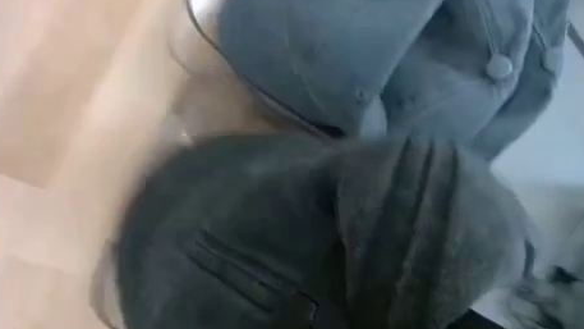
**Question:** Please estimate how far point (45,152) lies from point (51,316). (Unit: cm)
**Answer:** 12.2

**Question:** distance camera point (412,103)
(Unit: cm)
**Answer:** 26.9

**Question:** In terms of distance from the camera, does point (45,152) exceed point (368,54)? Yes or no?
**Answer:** Yes.

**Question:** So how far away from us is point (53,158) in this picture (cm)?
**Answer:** 30.8

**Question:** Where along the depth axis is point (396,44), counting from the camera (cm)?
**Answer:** 20.3

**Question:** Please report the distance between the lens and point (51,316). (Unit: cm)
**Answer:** 30.7

